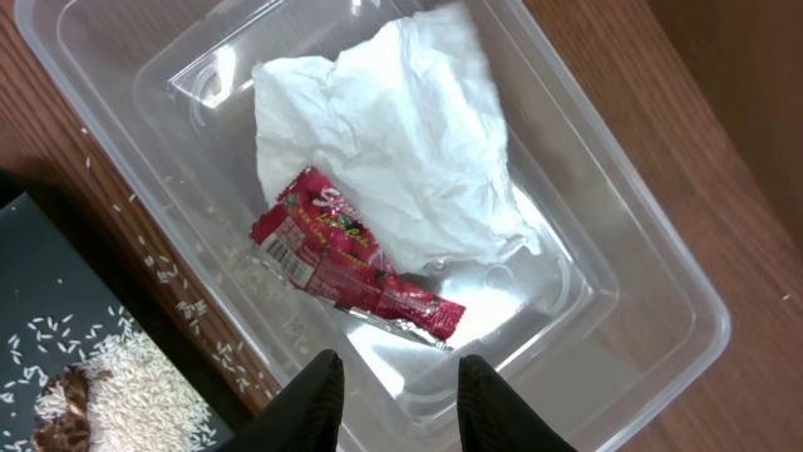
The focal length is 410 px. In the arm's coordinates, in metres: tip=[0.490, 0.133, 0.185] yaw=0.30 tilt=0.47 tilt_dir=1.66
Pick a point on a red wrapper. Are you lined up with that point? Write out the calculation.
Red wrapper: pixel (310, 232)
Going straight down, the gripper lands at: (374, 284)
Error right in the picture ≈ -0.040 m
Error up in the picture ≈ 0.031 m
Picture right, in the arm's axes = (cos(yaw), sin(yaw)) = (cos(0.30), sin(0.30)) = (0.955, 0.296)
Picture up, in the arm's axes = (-sin(yaw), cos(yaw)) = (-0.296, 0.955)
Move = error right × picture right + error up × picture up = -0.040 × (0.955, 0.296) + 0.031 × (-0.296, 0.955) = (-0.047, 0.018) m
Goal = tip + move = (0.490, 0.133) + (-0.047, 0.018) = (0.443, 0.151) m
Distance to move = √((-0.047)² + 0.018²) = 0.050 m
Lined up (within 0.02 m)? 0.050 ≥ 0.02, so no
